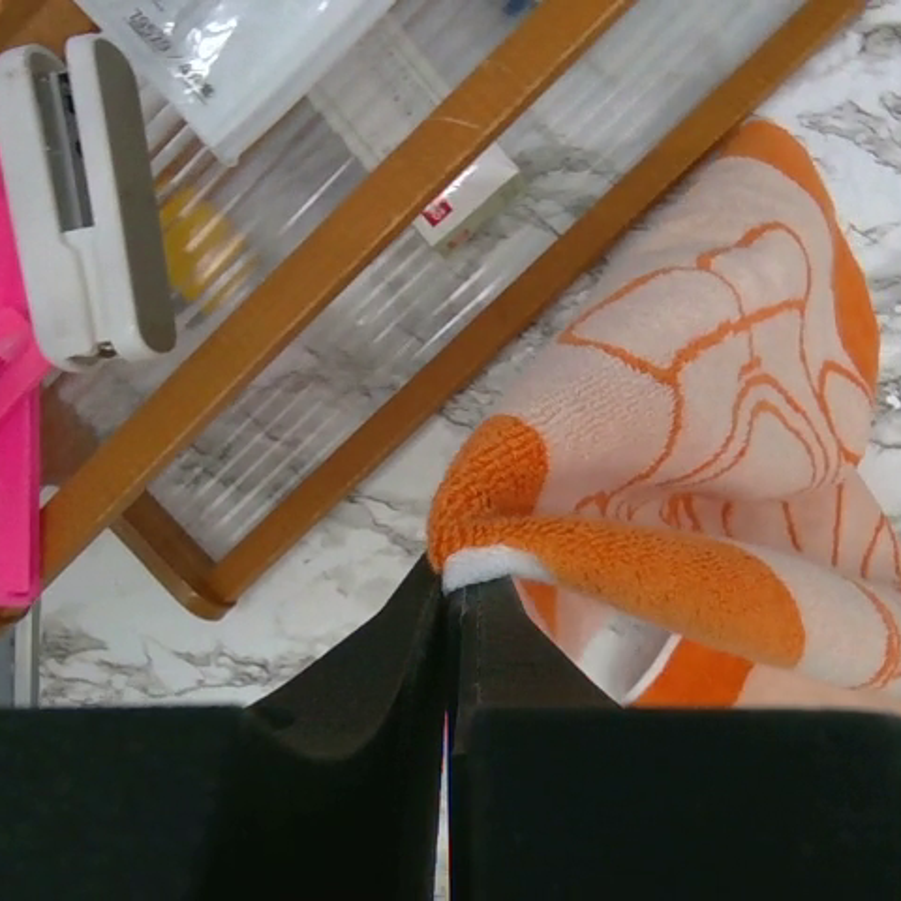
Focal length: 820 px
Operator: If a marble started at the stapler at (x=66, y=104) and rolled straight toward the right edge of the photo, would it cross the photo's centre line?
Robot: yes
Operator: Measuring sideways from the stapler, which edge of the frame, right or left, could a ruler reach in the shortest distance?
Robot: left
